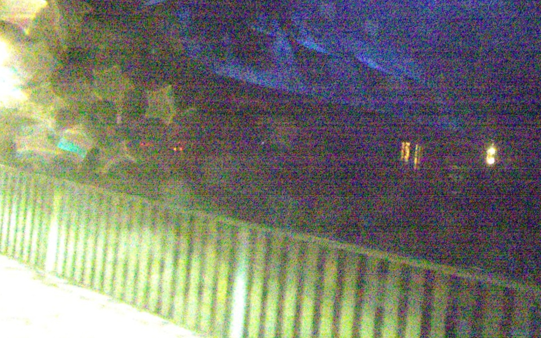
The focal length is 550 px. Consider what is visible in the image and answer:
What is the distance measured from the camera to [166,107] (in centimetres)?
2117

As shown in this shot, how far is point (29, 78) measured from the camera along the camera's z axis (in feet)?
47.0

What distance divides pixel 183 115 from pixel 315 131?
8.03 m

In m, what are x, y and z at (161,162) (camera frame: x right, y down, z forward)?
(-2.40, -0.13, 13.24)

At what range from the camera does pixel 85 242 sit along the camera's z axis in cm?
1118

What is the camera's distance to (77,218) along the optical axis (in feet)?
17.1

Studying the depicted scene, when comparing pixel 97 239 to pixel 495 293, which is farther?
pixel 495 293

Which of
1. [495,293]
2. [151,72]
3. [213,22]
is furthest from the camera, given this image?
[495,293]

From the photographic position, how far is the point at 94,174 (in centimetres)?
1139

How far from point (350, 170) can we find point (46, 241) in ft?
19.3

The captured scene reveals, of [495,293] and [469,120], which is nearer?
[469,120]

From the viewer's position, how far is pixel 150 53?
31.4 ft

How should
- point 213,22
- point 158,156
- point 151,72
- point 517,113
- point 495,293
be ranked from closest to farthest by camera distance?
point 151,72
point 213,22
point 158,156
point 517,113
point 495,293

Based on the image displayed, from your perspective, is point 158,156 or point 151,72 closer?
point 151,72

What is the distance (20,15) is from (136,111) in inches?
343

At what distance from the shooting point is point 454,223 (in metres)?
16.1

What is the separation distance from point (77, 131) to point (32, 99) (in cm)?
98

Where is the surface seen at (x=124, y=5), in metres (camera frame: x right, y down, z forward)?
(-2.97, -3.29, 12.27)

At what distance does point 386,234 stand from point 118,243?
5.46 metres

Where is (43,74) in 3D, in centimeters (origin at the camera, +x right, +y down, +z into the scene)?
(-518, -213, 1410)

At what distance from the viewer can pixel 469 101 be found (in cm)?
2143

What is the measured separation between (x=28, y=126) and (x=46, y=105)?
1035 millimetres

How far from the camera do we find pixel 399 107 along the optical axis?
49.4 feet
